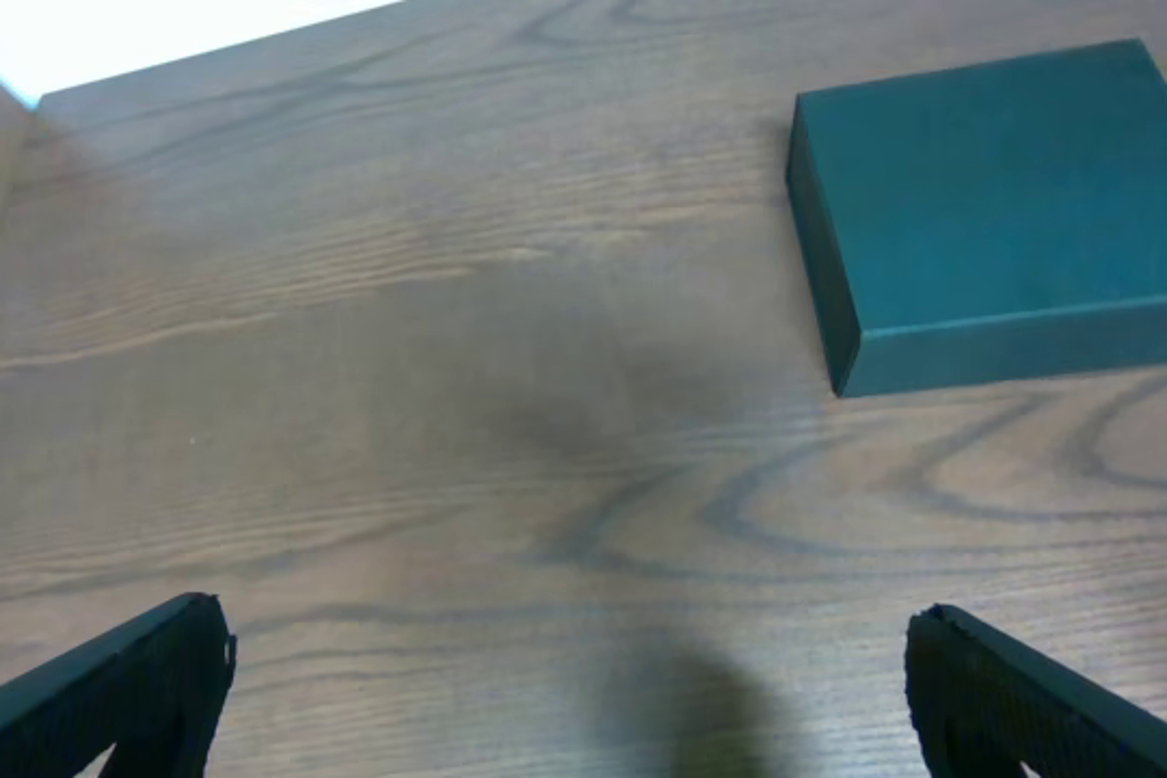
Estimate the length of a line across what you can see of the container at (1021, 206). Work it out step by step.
True span ≈ 19.1 cm
Edge pixels: (997, 60), (1049, 374)
Span in the image = √((1049 - 997)² + (374 - 60)²) = 318 px
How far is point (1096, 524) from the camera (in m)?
0.381
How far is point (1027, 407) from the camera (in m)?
0.415
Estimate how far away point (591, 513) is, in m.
0.435
